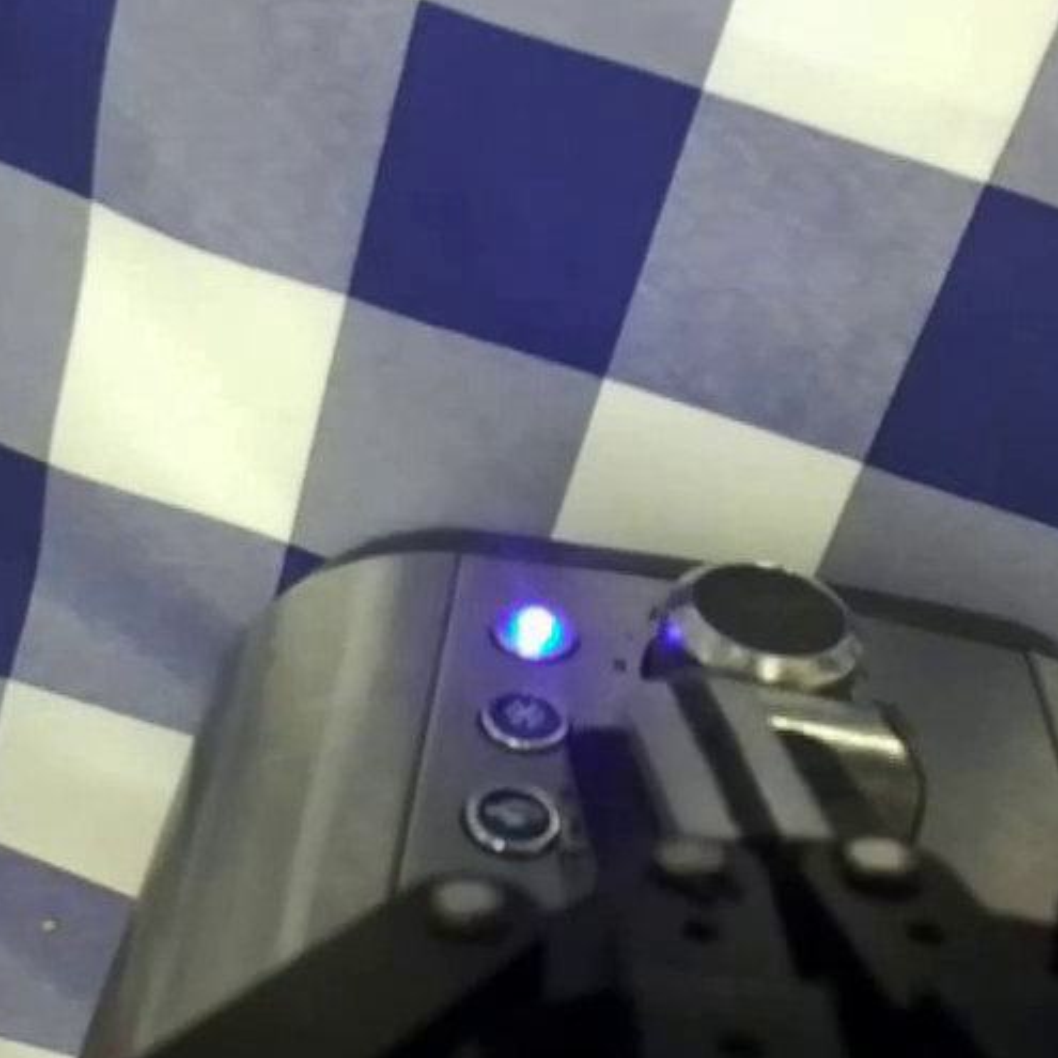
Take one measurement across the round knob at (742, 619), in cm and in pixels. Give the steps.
Physical size ≈ 2.3 cm
Opposite edges: (666, 601), (859, 647)
Size in pixels = √((859 − 666)² + (647 − 601)²) = 198 px
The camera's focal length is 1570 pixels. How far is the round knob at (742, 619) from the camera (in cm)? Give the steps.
Depth = focal length × physical size ÷ size in pixels = 1570 × 2.3 ÷ 198 = 18.2 cm
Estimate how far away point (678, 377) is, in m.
0.226
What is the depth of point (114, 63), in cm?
21.8
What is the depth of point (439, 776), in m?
0.178
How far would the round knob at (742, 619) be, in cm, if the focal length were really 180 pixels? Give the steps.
Depth = focal length × physical size ÷ size in pixels = 180 × 2.3 ÷ 198 = 2.1 cm
